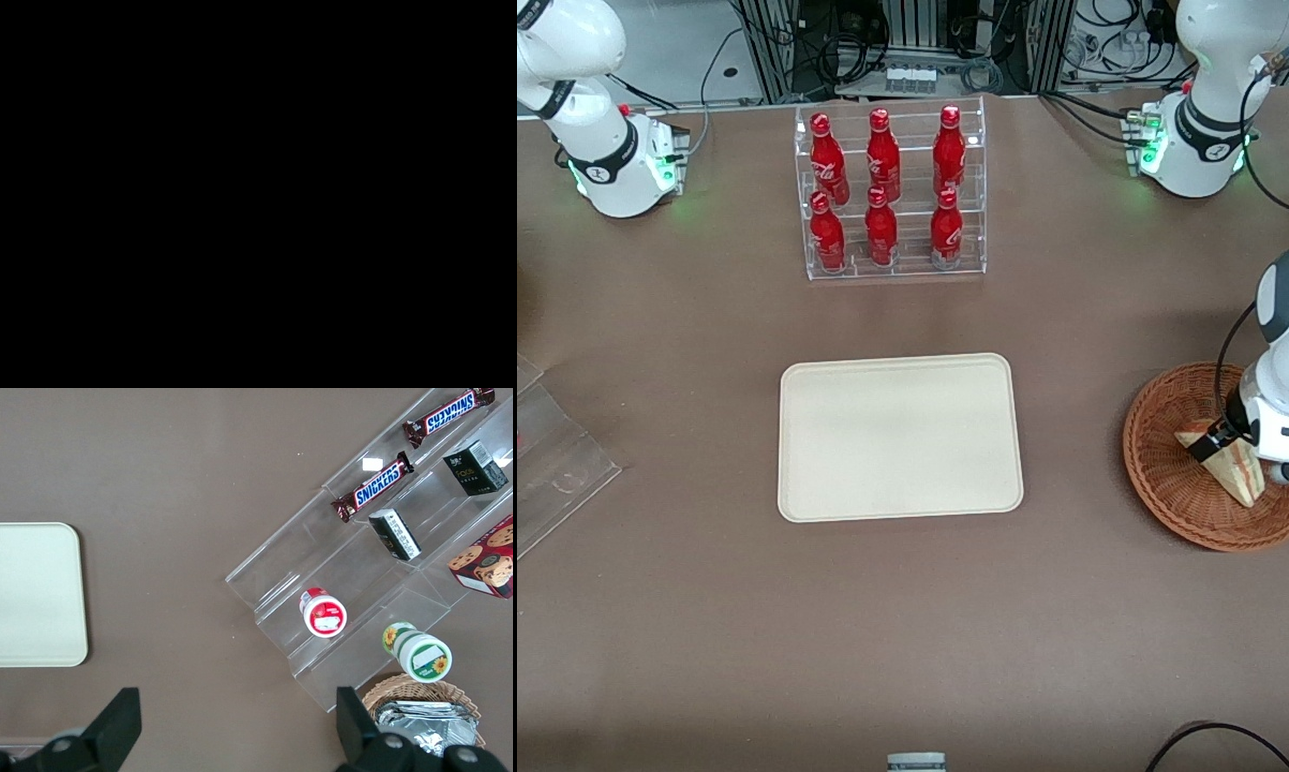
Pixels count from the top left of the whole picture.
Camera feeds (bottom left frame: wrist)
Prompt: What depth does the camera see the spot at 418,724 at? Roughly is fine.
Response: 57cm

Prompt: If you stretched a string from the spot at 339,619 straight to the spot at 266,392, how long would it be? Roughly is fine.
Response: 38cm

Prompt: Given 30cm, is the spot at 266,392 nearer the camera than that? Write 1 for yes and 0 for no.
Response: 0

